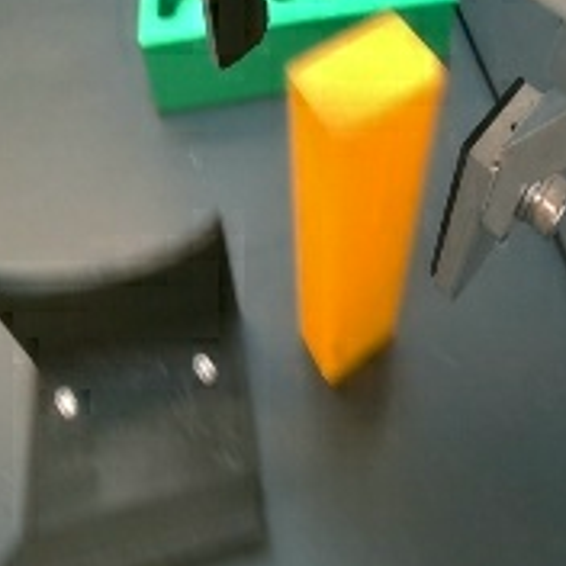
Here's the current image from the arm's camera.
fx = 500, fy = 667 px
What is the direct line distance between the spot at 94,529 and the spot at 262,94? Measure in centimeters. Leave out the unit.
25.1
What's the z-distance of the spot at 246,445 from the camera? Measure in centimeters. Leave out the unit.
27.3
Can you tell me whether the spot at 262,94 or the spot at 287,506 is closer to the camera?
spot at 287,506
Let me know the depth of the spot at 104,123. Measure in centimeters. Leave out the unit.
38.6
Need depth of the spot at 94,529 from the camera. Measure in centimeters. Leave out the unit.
25.2
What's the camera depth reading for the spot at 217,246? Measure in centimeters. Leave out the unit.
25.9
